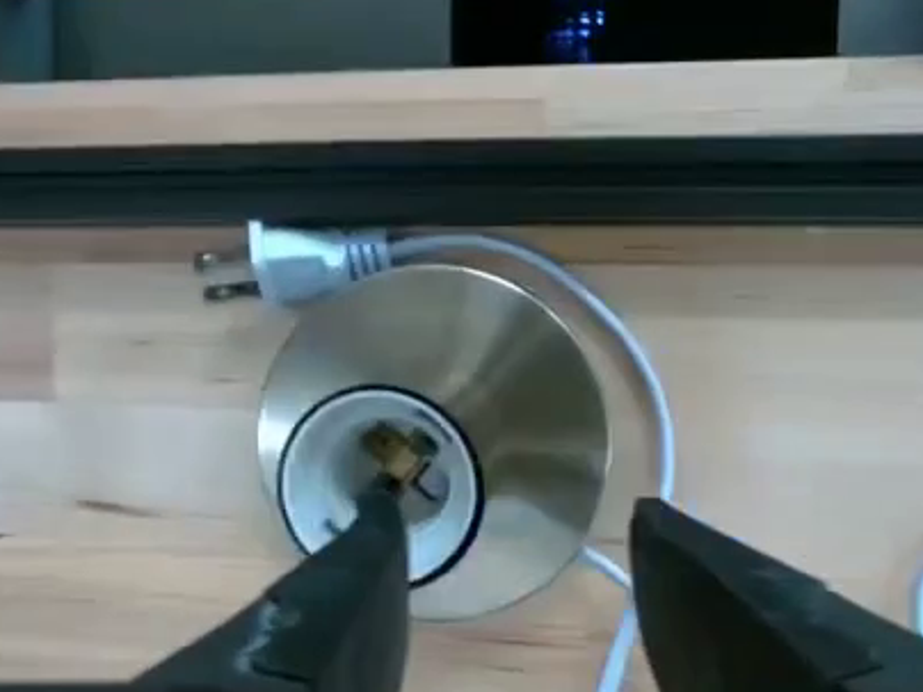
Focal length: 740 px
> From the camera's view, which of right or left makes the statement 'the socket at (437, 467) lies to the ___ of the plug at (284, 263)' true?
right
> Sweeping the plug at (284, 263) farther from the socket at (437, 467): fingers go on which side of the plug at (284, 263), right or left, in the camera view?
right
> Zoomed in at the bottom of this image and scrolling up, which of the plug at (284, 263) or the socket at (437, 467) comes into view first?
the socket
